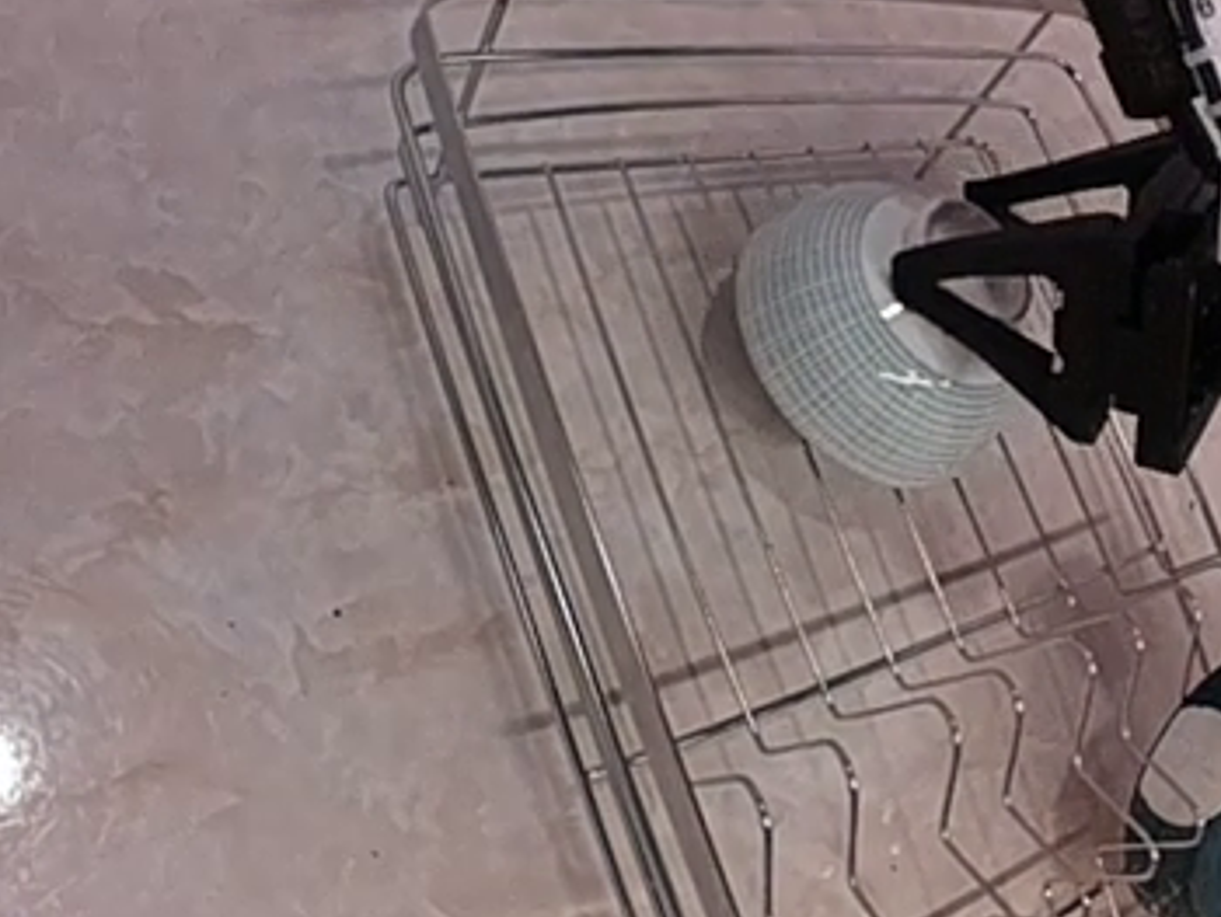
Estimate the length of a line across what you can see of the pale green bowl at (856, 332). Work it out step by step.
Real size ~ 10.2 cm
Edges: (843, 186), (917, 487)
Size in pixels = sqrt((917 - 843)**2 + (487 - 186)**2) = 310 px
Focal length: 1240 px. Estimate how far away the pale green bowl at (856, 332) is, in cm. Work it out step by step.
Distance from the camera = focal length * real size / size in pixels = 1240 * 10.2 / 310 = 40.8 cm
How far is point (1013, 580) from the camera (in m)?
0.472
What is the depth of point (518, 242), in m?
0.427
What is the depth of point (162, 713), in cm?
31.7
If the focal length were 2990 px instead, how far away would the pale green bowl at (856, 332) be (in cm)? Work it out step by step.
Distance from the camera = focal length * real size / size in pixels = 2990 * 10.2 / 310 = 98.4 cm
